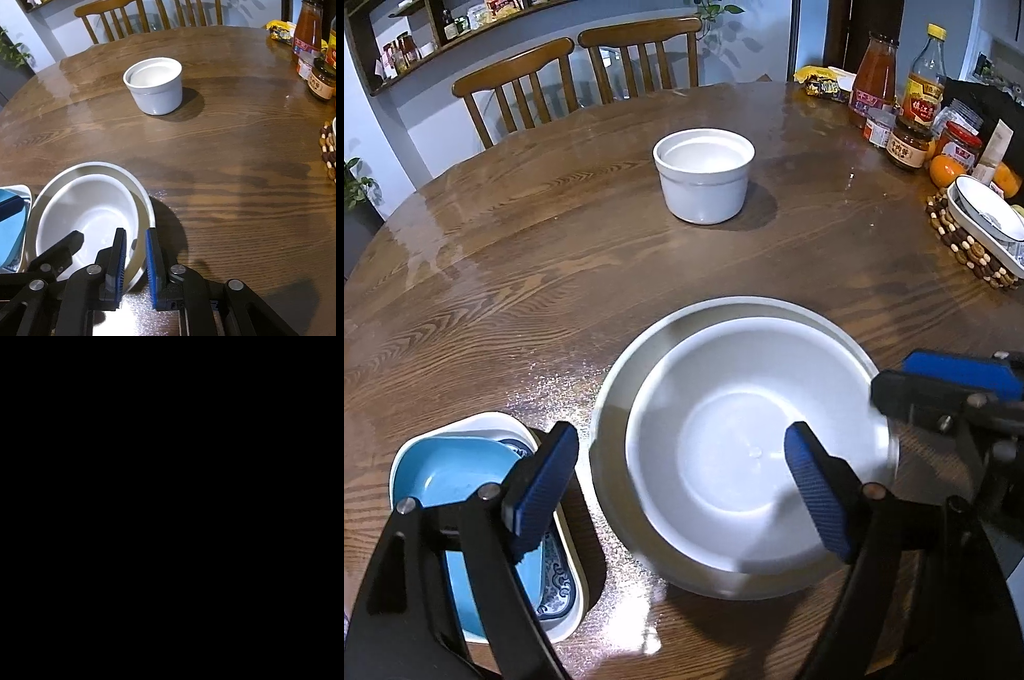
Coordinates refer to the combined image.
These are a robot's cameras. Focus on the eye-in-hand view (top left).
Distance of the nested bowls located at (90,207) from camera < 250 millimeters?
yes
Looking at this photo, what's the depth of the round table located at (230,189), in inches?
approximately 8.1 inches
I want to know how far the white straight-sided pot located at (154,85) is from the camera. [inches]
approximately 8.7 inches
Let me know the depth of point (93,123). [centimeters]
approximately 29.6 centimeters
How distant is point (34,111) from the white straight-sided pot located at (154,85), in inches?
approximately 13.8 inches
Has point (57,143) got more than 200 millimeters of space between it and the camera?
yes
